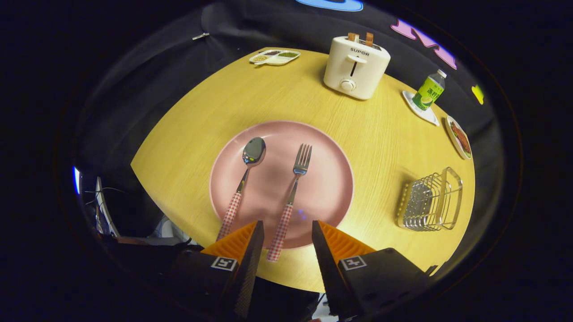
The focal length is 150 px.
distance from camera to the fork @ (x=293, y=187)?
around 20.5 centimeters
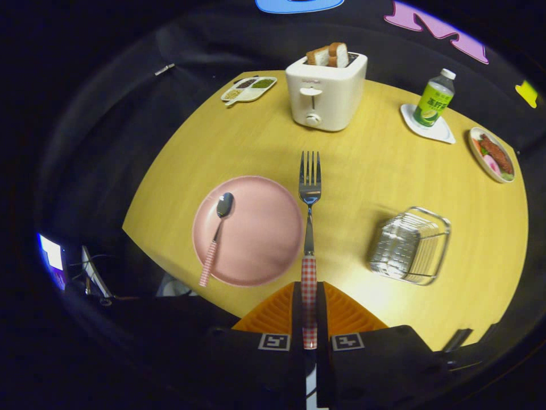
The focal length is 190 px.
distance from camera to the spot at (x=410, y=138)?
around 31.0 centimeters
